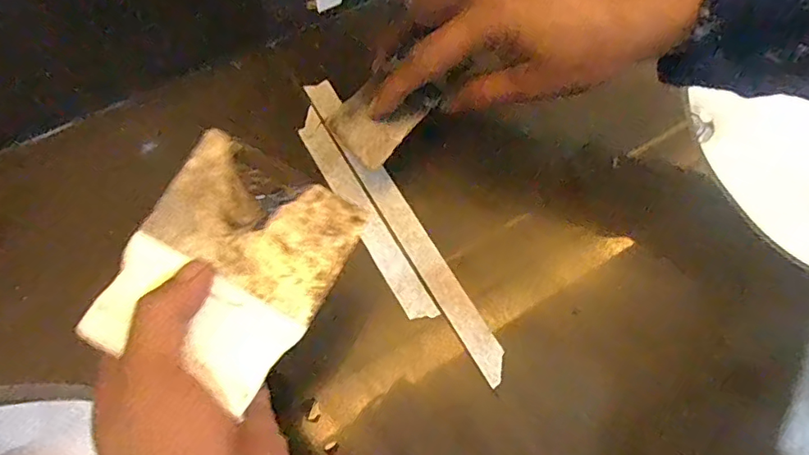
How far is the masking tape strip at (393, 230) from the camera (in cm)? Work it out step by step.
Opposite edges: (304, 88), (498, 386)
True size ~ 23.8 cm
Apparent size = sqrt((498 - 304)**2 + (386 - 88)**2) = 356 px
Focal length ~ 500 px
Distance from the camera = focal length * true size / apparent size = 500 * 23.8 / 356 = 33.4 cm
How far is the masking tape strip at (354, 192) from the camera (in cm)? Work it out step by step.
Opposite edges: (303, 123), (426, 317)
True size ~ 15.4 cm
Apparent size = sqrt((426 - 303)**2 + (317 - 123)**2) = 230 px
Distance from the camera = focal length * true size / apparent size = 500 * 15.4 / 230 = 33.5 cm
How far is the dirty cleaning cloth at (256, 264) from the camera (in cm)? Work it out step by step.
Opposite edges: (238, 138), (109, 353)
True size ~ 11.3 cm
Apparent size = sqrt((238 - 109)**2 + (353 - 138)**2) = 251 px
Distance from the camera = focal length * true size / apparent size = 500 * 11.3 / 251 = 22.5 cm
